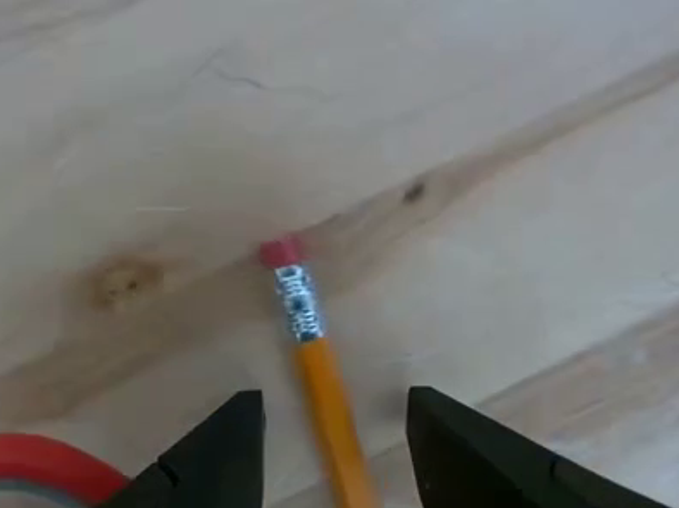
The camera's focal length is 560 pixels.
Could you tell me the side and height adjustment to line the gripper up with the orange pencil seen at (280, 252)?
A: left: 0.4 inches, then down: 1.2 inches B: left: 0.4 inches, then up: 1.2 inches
B

